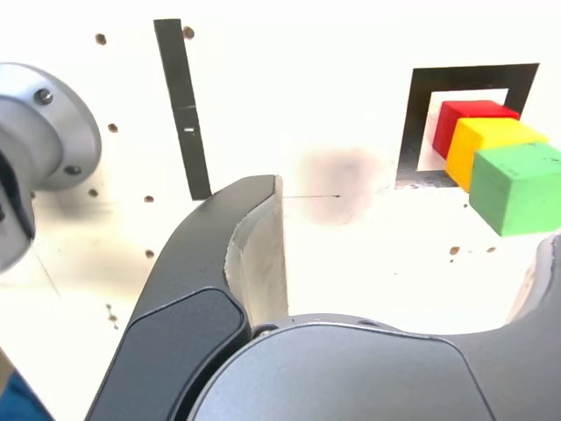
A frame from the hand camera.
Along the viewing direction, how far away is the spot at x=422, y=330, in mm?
approximately 430 millimetres
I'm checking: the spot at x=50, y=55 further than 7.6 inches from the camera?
yes
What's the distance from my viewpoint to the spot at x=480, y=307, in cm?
approximately 40.9 centimetres
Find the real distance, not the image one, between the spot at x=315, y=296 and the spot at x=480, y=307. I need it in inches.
approximately 8.0 inches
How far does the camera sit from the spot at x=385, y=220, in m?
approximately 0.338 metres
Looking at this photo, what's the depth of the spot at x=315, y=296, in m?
approximately 0.393 metres
